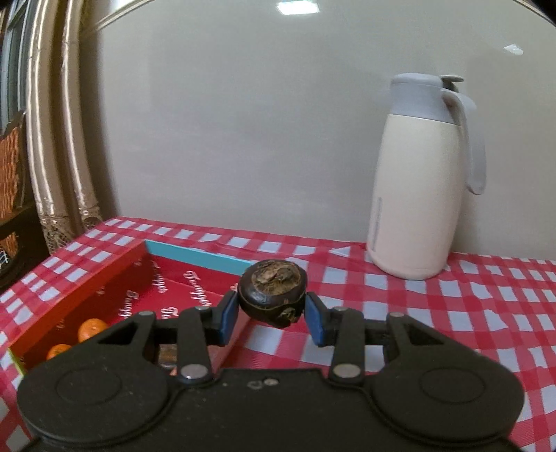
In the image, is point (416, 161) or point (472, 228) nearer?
point (416, 161)

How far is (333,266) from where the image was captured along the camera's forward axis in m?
0.35

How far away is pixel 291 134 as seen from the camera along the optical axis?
1.374 ft

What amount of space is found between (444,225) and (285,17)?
1.347 ft

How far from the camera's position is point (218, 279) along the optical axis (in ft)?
0.98

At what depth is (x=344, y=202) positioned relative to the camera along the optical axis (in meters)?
0.44

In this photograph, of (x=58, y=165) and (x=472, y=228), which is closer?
(x=472, y=228)

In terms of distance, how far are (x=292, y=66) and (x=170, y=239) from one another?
371 millimetres

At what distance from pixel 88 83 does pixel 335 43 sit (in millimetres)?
631

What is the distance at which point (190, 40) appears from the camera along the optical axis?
1.255ft

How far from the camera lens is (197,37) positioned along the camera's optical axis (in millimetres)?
376

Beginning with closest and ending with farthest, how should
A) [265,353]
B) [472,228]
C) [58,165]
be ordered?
[265,353], [472,228], [58,165]

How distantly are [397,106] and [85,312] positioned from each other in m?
0.44

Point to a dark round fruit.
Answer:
(273,293)

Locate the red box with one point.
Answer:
[80, 288]

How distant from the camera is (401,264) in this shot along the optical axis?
30.9cm

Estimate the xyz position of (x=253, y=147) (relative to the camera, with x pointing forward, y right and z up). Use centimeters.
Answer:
(44.9, -3.3, 15.9)

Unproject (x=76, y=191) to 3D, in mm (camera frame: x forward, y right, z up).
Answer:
(532, -511, 117)

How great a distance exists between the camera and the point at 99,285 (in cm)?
25.1
